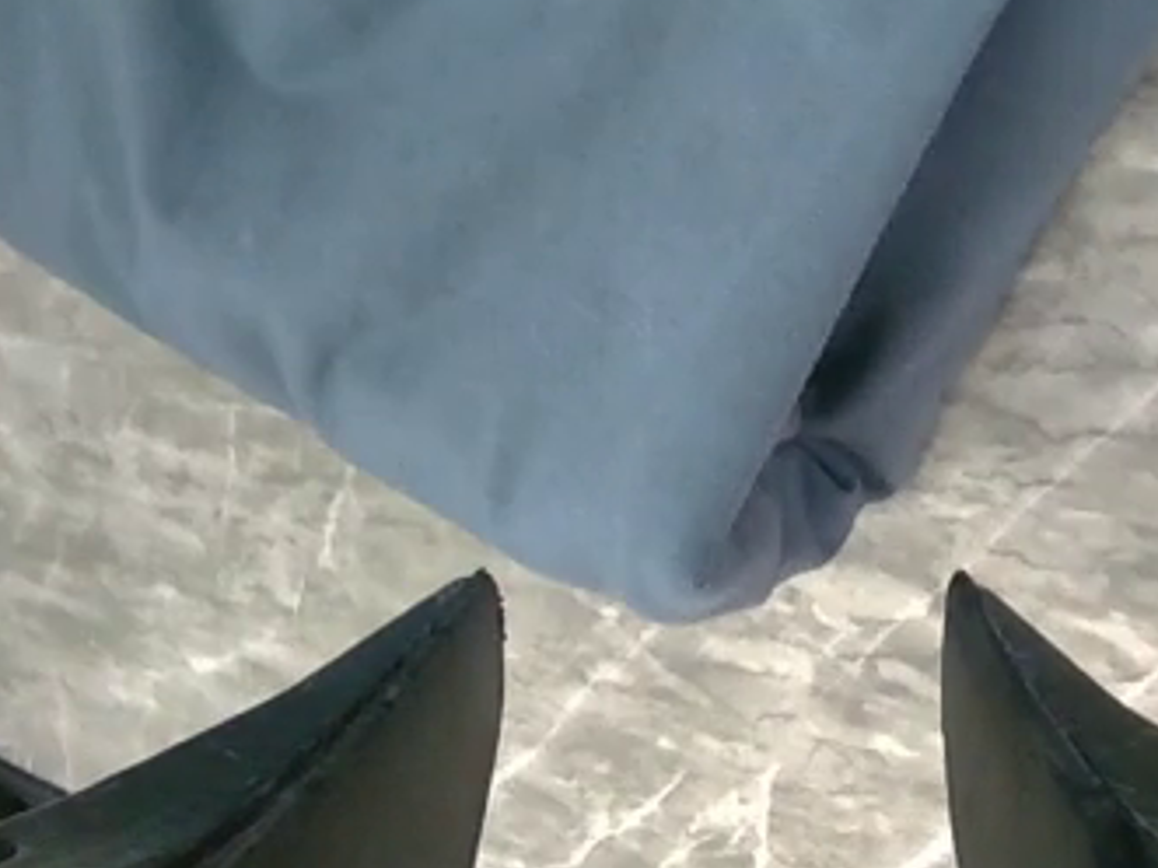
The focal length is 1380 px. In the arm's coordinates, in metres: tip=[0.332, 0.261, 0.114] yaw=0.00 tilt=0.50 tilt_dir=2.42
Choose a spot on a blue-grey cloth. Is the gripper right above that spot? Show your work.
Blue-grey cloth: pixel (572, 43)
Spot straight below the gripper: (948, 287)
Error right in the image ≈ -0.053 m
Error up in the image ≈ 0.038 m
Image right, in the arm's axes = (cos(yaw), sin(yaw)) = (cos(0.00), sin(0.00)) = (1.000, 0.000)
Image up, in the arm's axes = (-sin(yaw), cos(yaw)) = (0.000, 1.000)
Move = error right · image right + error up · image up = -0.053 · (1.000, 0.000) + 0.038 · (0.000, 1.000) = (-0.053, 0.038) m
New position = tip + move = (0.332, 0.261) + (-0.053, 0.038) = (0.279, 0.299) m
Length of the move = √((-0.053)² + 0.038²) = 0.065 m
Lined up (within 0.02 m)? 0.065 ≥ 0.02, so no
